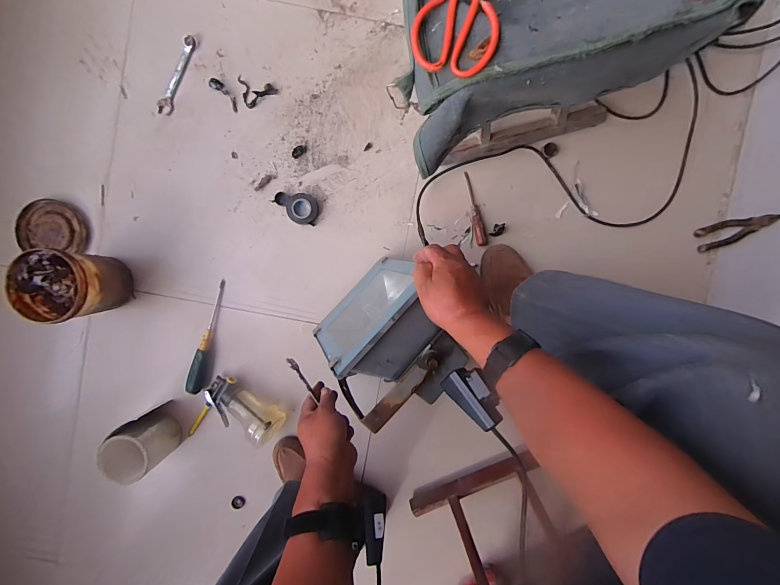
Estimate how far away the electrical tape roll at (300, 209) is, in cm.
67.8
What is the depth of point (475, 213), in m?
0.669
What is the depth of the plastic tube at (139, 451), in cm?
70.3
